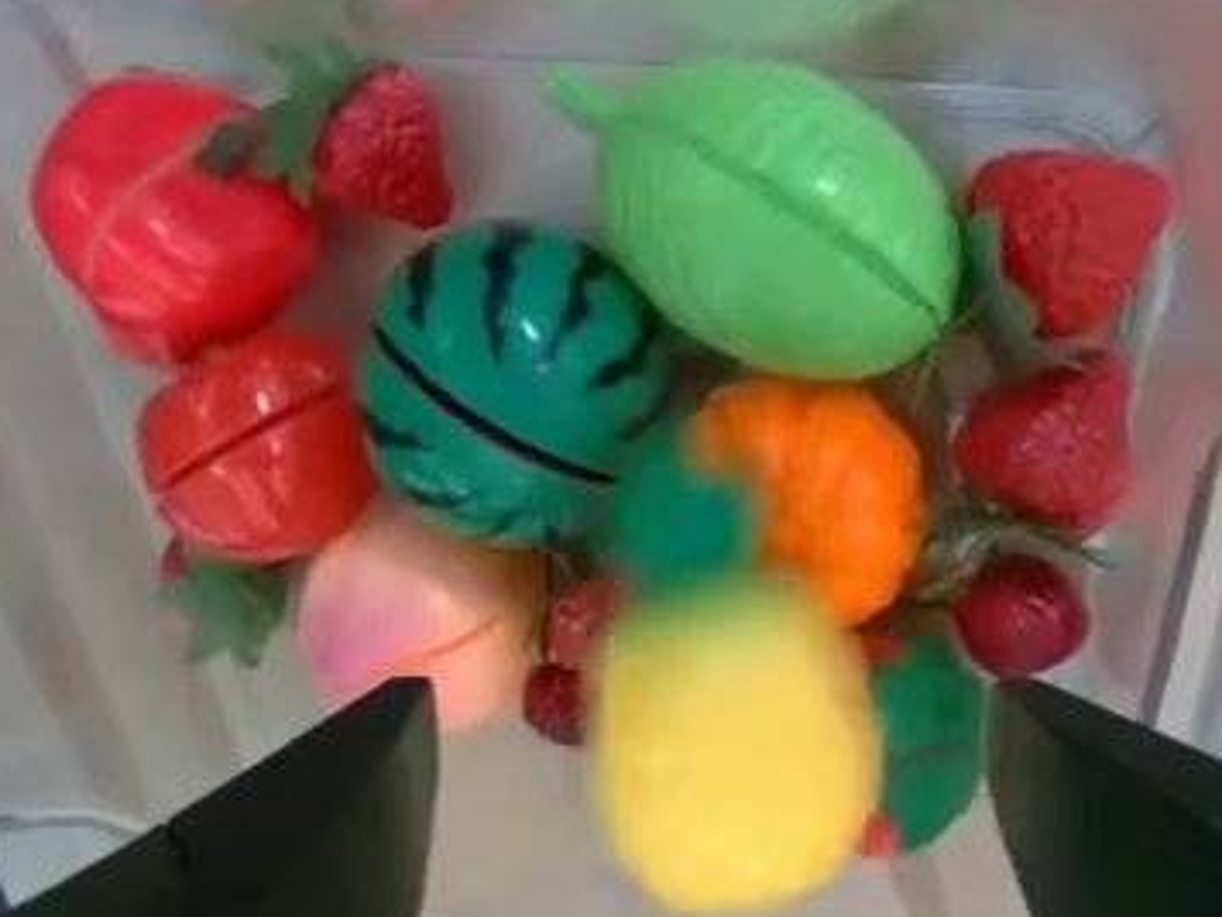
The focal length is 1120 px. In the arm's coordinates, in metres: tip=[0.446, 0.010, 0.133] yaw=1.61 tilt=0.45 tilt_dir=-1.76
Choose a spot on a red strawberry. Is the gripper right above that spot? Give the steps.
Red strawberry: at (1041, 437)
Spot straight below the gripper: (958, 502)
Error right in the picture ≈ 0.014 m
Error up in the picture ≈ 0.014 m
Picture right, in the arm's axes = (cos(yaw), sin(yaw)) = (cos(1.61), sin(1.61)) = (-0.039, 0.999)
Picture up, in the arm's axes = (-sin(yaw), cos(yaw)) = (-0.999, -0.039)
Move = error right × picture right + error up × picture up = 0.014 × (-0.039, 0.999) + 0.014 × (-0.999, -0.039) = (-0.015, 0.013) m
Target = tip + move = (0.446, 0.010) + (-0.015, 0.013) = (0.431, 0.023) m
Length of the move = √((-0.015)² + 0.013²) = 0.01985 m
Lined up (within 0.02 m)? 0.01985 < 0.02, so yes
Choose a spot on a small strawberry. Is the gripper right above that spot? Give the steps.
Small strawberry: at (554, 681)
Spot straight below the gripper: (958, 502)
Error right in the picture ≈ -0.081 m
Error up in the picture ≈ -0.047 m
Picture right, in the arm's axes = (cos(yaw), sin(yaw)) = (cos(1.61), sin(1.61)) = (-0.039, 0.999)
Picture up, in the arm's axes = (-sin(yaw), cos(yaw)) = (-0.999, -0.039)
Move = error right × picture right + error up × picture up = -0.081 × (-0.039, 0.999) + (-0.047) × (-0.999, -0.039) = (0.050, -0.079) m
Target = tip + move = (0.446, 0.010) + (0.050, -0.079) = (0.496, -0.069) m
Length of the move = √(0.050² + (-0.079)²) = 0.093 m
Lined up (within 0.02 m)? 0.093 ≥ 0.02, so no
